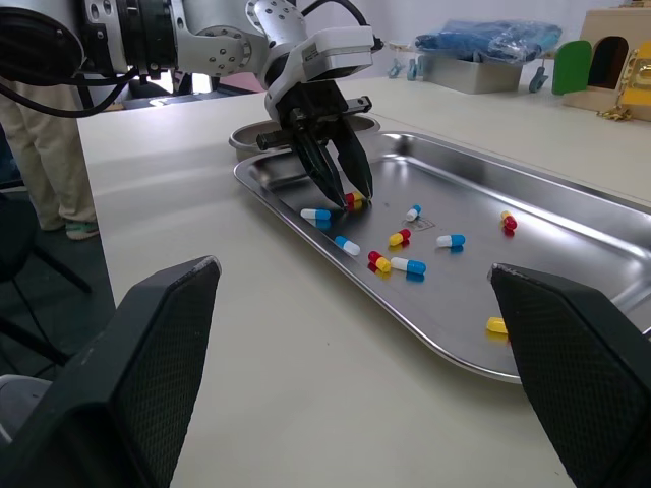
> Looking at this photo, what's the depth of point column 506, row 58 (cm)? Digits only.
65.3
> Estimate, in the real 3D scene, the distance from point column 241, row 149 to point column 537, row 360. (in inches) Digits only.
15.3
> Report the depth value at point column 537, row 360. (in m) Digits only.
0.082
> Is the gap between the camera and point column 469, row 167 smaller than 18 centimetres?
no
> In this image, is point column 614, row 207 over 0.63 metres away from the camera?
no
